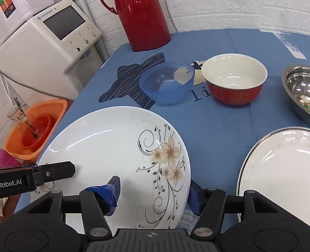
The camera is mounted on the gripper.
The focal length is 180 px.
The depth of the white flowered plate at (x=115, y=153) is 18 centimetres.
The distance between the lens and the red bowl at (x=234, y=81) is 30 centimetres.
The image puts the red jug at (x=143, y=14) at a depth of 45 centimetres.
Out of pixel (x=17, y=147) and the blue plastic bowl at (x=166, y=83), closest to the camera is the blue plastic bowl at (x=166, y=83).
